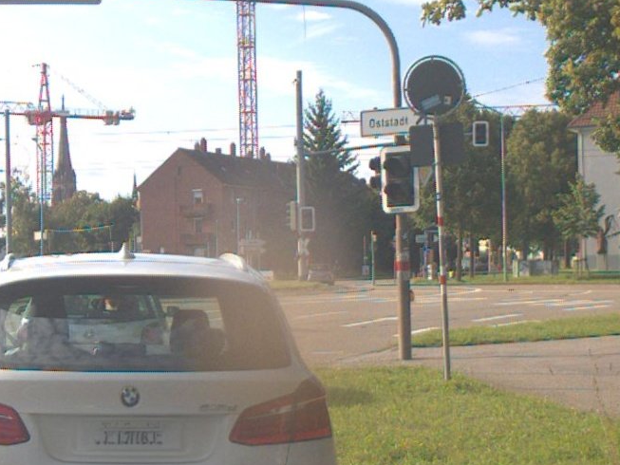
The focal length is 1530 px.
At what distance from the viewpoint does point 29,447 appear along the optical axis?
5.72 metres

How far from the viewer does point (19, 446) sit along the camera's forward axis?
5734 millimetres

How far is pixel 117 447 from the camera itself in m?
5.85

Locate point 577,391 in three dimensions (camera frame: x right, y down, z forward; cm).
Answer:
(274, 158, 1637)

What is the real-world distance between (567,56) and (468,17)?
24282 millimetres

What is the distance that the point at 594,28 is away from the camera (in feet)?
108

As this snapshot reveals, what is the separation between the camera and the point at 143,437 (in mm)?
5892

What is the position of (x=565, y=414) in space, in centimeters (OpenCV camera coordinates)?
(218, 150, 1359)

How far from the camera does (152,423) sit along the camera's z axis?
5.83m

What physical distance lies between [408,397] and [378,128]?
961 cm

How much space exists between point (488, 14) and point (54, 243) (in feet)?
18.2

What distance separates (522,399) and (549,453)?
4313 mm

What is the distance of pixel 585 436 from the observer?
1142cm

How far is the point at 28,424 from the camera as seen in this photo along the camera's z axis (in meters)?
5.78

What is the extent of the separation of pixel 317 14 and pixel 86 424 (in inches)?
732

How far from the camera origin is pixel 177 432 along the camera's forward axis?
19.4 ft

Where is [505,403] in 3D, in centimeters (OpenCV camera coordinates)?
(178, 150, 1444)
